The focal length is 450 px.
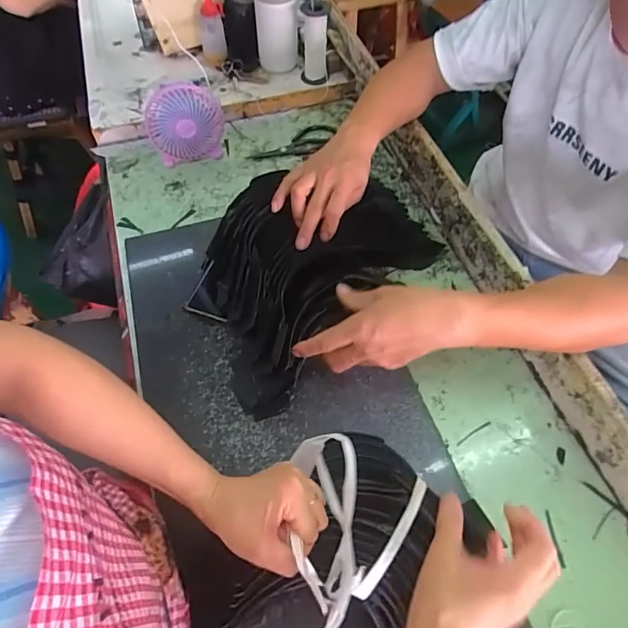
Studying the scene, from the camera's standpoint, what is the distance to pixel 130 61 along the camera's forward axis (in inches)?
37.55

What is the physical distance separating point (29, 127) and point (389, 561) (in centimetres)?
145.7

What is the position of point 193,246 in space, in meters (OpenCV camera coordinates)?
(-0.190, -0.107, 0.695)

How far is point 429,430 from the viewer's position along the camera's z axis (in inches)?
22.27

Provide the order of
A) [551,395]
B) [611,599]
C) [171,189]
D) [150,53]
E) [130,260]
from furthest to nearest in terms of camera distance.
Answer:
[150,53]
[171,189]
[130,260]
[551,395]
[611,599]

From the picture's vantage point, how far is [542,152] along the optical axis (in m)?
0.720

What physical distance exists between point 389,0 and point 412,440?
181.2 centimetres

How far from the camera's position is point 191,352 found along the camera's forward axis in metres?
0.608

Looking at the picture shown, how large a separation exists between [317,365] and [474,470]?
23.0 cm

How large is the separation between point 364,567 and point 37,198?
185.4 centimetres

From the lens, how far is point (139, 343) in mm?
612

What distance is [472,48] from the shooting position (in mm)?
686

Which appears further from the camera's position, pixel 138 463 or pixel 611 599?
pixel 611 599

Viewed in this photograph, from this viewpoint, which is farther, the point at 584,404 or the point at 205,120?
the point at 205,120

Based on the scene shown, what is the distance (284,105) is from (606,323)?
70.9cm

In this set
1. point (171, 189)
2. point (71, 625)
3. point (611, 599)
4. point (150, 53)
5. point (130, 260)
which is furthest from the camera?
point (150, 53)

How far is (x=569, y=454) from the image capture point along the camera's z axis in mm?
579

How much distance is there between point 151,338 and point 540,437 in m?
0.528

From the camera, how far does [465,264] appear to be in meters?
0.709

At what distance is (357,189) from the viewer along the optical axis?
61.3 centimetres

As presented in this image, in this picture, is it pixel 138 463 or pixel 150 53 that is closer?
pixel 138 463

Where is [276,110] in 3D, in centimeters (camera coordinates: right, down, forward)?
(-8.0, -42.4, 90.0)

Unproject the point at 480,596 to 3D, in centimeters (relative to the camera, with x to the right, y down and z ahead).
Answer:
(11.5, 19.5, 32.9)
